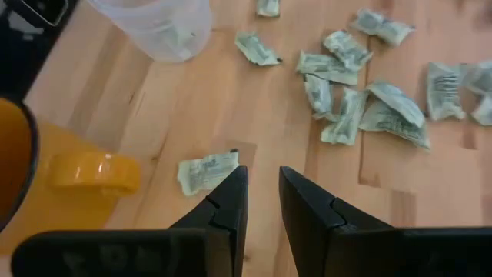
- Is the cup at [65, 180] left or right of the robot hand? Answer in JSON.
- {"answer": "left"}
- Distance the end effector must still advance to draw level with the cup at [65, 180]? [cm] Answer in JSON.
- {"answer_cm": 3.9}
